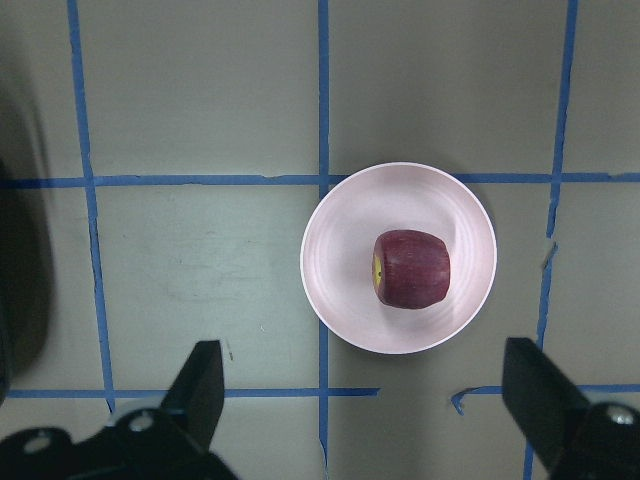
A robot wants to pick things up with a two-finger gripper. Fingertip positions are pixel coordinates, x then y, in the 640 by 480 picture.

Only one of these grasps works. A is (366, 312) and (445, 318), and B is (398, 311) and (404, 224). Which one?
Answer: B

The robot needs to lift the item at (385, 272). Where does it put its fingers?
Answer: [[366, 267], [456, 268]]

